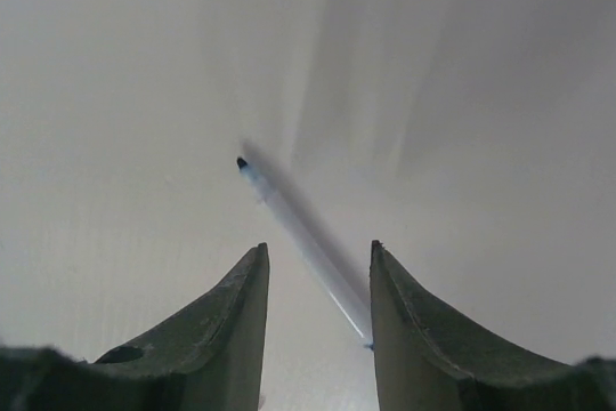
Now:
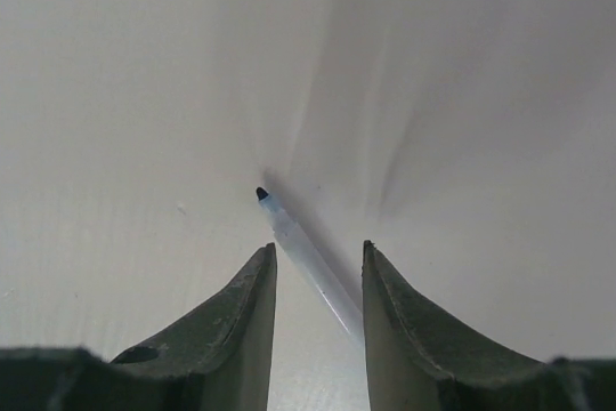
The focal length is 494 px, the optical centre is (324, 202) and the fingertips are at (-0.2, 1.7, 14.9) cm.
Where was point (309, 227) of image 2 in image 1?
[290, 196]
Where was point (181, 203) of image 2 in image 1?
[169, 176]
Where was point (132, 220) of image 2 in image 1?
[124, 194]
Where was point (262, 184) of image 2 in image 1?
[242, 154]
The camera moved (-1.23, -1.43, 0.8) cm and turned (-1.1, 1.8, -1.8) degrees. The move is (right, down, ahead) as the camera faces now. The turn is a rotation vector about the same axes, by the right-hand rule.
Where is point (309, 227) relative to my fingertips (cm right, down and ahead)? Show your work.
Match in image 1: (290, 196)
Lens distortion: small
Corrected for the turn = (290, 196) rotated by (1.1, -1.8, 1.8) degrees = (275, 185)
Shift in y = 185 − 227 = -42 px
Pixels from centre = 185 − 202 = -17 px
Depth = (focal length × move down − pixels from centre × move ahead) / shift = (494 × (-1.43) − (-17) × 0.8) / (-42) = (-706.42 − (-13.6)) / (-42) = -692.82 / (-42) = 16.5 cm
Right of the camera = (x − centre x) × depth / focal length = (309 − 324) × 16.5 / 494 = -0.5 cm
Down from the camera = (y − centre y) × depth / focal length = (227 − 202) × 16.5 / 494 = 0.8 cm
From the fingertips = (right, down, depth) − fingertips = (-0.5, 0.8, 16.5) − (-0.2, 1.7, 14.9) = (-0.3, -0.9, 1.6) cm
Between the fingers? no
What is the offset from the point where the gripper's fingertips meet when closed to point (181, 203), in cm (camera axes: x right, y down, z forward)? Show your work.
Match in image 1: (169, 176)
Lens distortion: small
Corrected for the turn = (169, 176) rotated by (1.1, -1.8, 1.8) degrees = (153, 161)
Shift in y = 161 − 203 = -42 px
Pixels from centre = 161 − 202 = -41 px
Depth = (focal length × move down − pixels from centre × move ahead) / shift = (494 × (-1.43) − (-41) × 0.8) / (-42) = (-706.42 − (-32.8)) / (-42) = -673.62 / (-42) = 16.0 cm
Right of the camera = (x − centre x) × depth / focal length = (181 − 324) × 16.0 / 494 = -4.6 cm
Down from the camera = (y − centre y) × depth / focal length = (203 − 202) × 16.0 / 494 = 0.0 cm
From the fingertips = (right, down, depth) − fingertips = (-4.6, 0.0, 16.0) − (-0.2, 1.7, 14.9) = (-4.4, -1.7, 1.1) cm
Between the fingers? no
